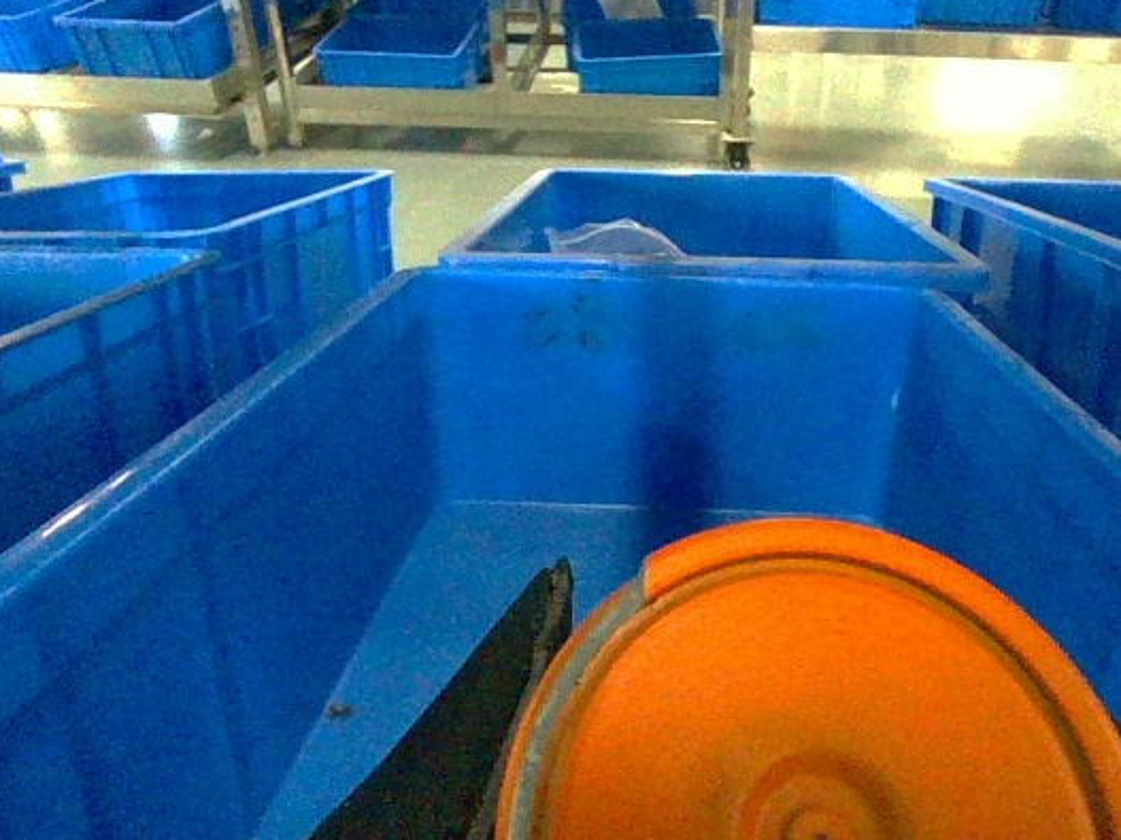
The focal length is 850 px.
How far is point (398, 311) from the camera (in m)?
0.467
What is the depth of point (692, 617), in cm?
6.6
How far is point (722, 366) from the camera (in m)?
0.524
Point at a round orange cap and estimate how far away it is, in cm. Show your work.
Position in the image: (830, 721)
Edges: (528, 704), (1100, 704)
Size in the image = 1100 - 528 = 572 px
Actual size: about 4.4 cm
Distance from the camera = focal length * actual size / size in the image = 850 * 4.4 / 572 = 6.5 cm
